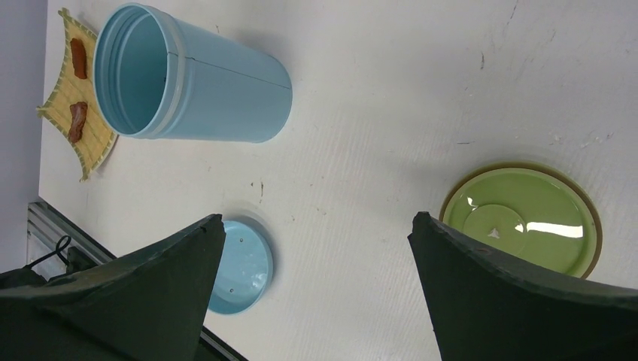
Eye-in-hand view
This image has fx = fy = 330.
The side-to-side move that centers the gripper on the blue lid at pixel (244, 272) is 9 centimetres left.
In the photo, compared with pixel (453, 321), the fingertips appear higher.
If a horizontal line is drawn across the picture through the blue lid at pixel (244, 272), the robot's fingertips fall above it.
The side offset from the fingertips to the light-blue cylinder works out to 10 centimetres left.
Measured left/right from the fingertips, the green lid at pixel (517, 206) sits 16 centimetres right.
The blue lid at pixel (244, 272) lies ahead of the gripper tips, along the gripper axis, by 9 centimetres.
